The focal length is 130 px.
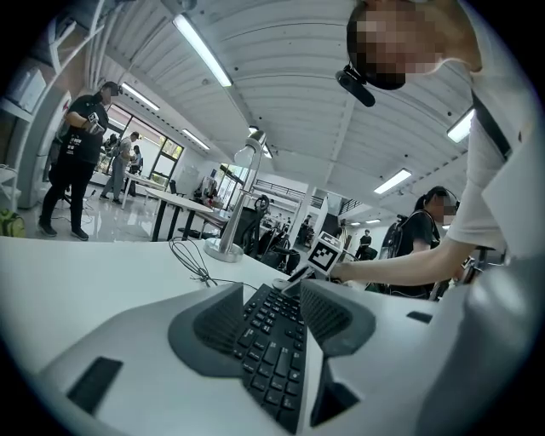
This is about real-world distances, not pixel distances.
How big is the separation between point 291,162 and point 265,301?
408.6cm

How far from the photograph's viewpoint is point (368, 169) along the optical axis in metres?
2.586

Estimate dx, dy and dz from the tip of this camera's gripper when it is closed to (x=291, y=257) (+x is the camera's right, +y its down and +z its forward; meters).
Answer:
(0.161, 0.296, 0.984)

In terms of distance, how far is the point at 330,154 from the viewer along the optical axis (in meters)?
2.729

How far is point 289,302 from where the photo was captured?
0.262 meters

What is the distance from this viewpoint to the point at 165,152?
367.3cm

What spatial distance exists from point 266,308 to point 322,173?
4.182 meters

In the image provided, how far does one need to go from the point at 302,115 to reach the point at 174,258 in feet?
8.689

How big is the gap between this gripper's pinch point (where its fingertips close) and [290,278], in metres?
0.322

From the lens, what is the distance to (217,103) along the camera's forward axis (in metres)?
2.051

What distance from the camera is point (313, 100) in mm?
1515

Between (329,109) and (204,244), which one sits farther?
(329,109)

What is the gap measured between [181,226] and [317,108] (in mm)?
3630

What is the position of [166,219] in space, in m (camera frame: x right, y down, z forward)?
(-2.561, 0.032, 2.597)

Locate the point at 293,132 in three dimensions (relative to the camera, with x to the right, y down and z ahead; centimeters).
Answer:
(45.4, -185.9, 246.9)

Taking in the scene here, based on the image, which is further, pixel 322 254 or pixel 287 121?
pixel 287 121

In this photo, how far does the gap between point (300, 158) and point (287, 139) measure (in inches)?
31.10

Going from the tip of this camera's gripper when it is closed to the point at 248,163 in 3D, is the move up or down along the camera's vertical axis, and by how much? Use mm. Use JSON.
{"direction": "up", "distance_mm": 206}

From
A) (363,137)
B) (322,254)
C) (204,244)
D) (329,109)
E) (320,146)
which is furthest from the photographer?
(320,146)

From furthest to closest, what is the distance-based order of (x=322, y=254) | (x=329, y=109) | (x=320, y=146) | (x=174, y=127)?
(x=174, y=127)
(x=320, y=146)
(x=329, y=109)
(x=322, y=254)

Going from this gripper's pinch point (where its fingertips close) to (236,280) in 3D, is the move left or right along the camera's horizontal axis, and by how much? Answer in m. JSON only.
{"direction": "left", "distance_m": 0.107}

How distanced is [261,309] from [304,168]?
4198 mm

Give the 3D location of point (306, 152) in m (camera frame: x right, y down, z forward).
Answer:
(0.865, -1.697, 3.032)

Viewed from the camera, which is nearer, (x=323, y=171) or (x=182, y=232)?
(x=182, y=232)

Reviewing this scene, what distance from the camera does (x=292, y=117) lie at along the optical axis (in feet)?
6.722

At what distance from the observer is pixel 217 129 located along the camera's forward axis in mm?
3070

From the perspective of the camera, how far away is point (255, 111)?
212.7 cm
